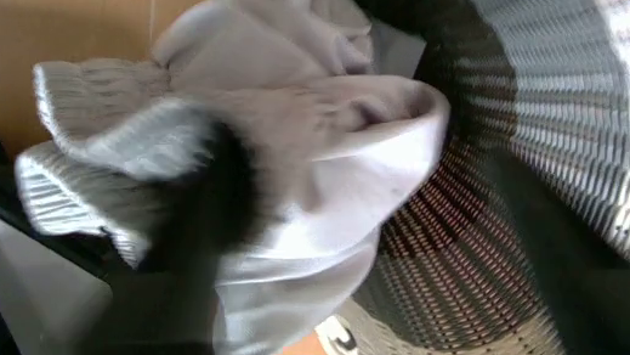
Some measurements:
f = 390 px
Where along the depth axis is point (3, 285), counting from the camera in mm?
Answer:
347 millimeters
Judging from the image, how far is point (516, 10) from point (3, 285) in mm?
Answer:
555 millimeters
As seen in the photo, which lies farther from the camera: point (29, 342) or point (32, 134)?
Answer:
point (32, 134)
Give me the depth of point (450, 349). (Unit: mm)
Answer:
452 millimeters
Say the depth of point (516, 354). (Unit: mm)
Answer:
412 millimeters
